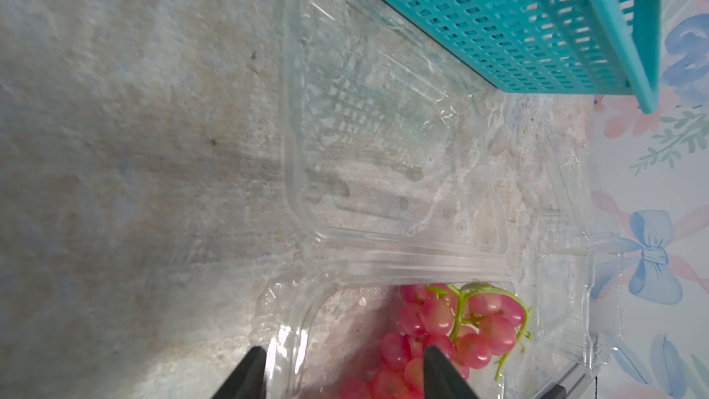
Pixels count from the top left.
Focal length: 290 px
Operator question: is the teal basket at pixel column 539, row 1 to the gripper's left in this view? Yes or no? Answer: no
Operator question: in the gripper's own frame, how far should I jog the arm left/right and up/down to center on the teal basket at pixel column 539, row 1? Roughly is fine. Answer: right 10 cm, up 10 cm
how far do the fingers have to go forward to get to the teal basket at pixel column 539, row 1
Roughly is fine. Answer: 11 cm
